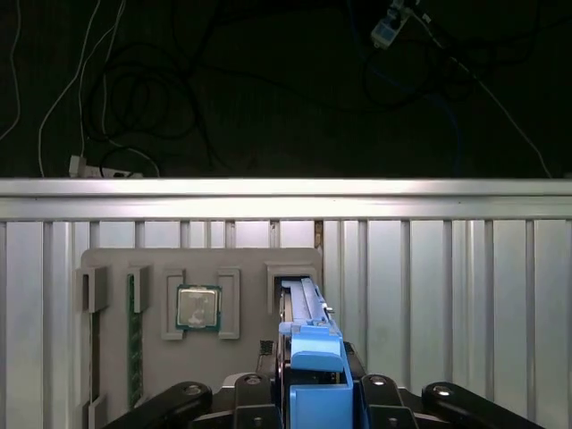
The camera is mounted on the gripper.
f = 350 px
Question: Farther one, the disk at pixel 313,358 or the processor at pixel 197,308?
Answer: The processor.

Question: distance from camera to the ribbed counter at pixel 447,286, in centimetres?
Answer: 32.6 cm.

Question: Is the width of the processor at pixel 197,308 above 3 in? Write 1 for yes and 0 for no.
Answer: 0

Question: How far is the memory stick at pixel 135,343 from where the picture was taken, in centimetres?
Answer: 28.9 cm.

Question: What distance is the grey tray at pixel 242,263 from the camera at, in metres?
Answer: 0.308 m.

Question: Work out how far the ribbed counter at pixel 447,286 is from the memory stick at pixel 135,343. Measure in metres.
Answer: 0.279 m.

